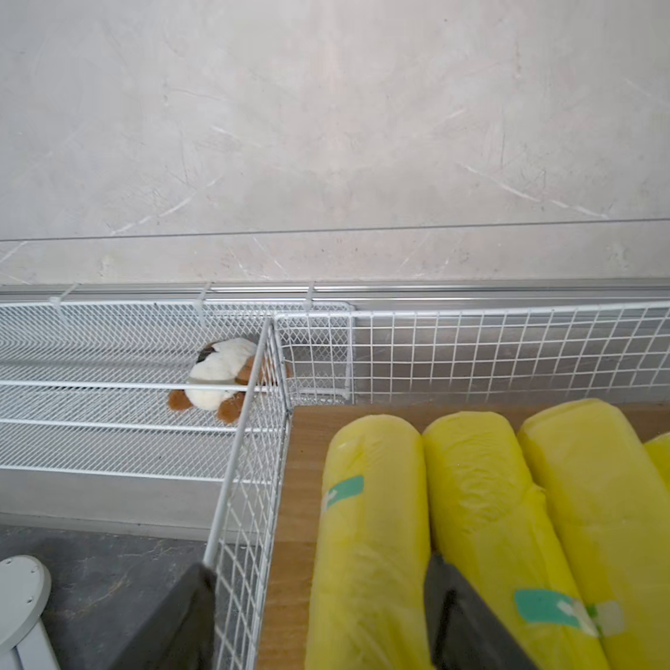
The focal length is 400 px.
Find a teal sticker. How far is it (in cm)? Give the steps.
Location: (349, 487)
Edge pixels: (323, 500), (363, 481)
Size in pixels = sqrt((363 - 323)^2 + (500 - 481)^2) = 44 px
True size ≈ 2.0 cm
Depth = focal length * true size / size in pixels = 400 * 2.0 / 44 = 18.2 cm
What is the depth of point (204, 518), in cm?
63.1
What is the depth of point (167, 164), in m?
0.333
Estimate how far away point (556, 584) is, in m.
0.140
